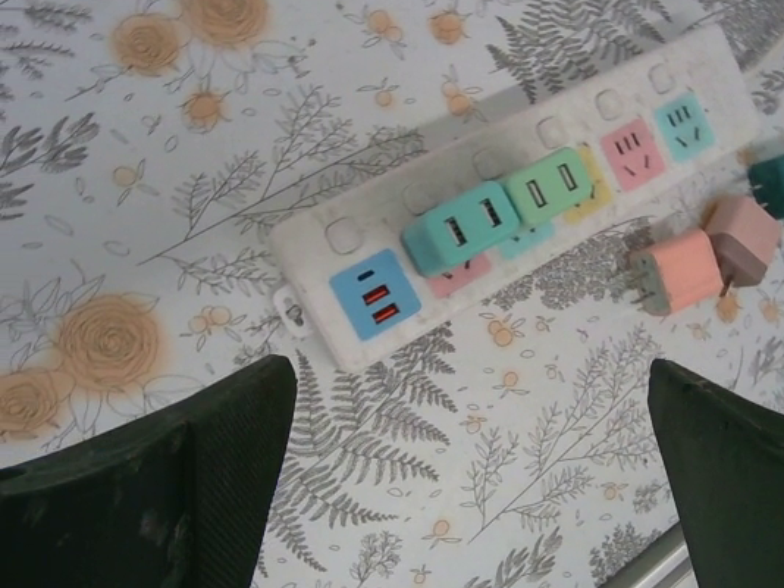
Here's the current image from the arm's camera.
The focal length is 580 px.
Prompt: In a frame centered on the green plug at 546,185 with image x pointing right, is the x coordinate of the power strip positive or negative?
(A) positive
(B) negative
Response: B

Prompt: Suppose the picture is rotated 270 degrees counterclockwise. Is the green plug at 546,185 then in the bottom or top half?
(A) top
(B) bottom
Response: B

